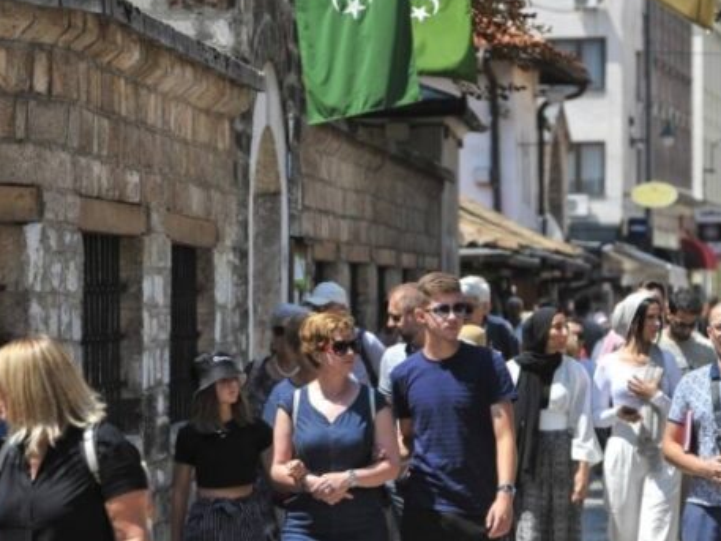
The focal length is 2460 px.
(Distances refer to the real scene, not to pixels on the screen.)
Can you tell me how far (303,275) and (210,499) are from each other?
25.9 feet

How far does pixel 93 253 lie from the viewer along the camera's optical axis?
11.6 meters

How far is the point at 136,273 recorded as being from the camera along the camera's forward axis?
40.2ft

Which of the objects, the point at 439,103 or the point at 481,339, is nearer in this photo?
the point at 481,339

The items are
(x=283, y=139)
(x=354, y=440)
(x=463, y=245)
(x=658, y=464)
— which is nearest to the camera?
(x=354, y=440)

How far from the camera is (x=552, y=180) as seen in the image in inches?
2047

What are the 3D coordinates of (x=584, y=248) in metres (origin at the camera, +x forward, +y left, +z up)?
(49.81, -4.54, 0.45)

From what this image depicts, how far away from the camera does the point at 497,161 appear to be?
43836 mm

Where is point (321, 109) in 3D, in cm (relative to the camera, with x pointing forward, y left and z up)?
(1377, 22, 90)

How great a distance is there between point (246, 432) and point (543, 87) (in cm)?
3300

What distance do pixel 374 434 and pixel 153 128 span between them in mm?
3639

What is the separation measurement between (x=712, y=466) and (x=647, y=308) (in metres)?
3.41

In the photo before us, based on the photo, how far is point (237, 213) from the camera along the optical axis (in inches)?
582

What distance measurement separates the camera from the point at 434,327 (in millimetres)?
9654

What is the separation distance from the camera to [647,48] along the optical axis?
6650 centimetres

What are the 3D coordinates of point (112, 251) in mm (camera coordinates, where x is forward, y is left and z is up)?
(12091, 1217, 93)

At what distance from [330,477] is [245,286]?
6038 millimetres

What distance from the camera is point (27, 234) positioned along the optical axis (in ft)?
33.8

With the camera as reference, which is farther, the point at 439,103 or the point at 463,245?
the point at 463,245

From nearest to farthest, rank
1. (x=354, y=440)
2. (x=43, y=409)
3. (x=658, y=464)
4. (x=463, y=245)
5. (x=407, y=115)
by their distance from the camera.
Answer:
1. (x=43, y=409)
2. (x=354, y=440)
3. (x=658, y=464)
4. (x=407, y=115)
5. (x=463, y=245)

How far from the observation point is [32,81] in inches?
410

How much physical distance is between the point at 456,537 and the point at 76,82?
2.76m
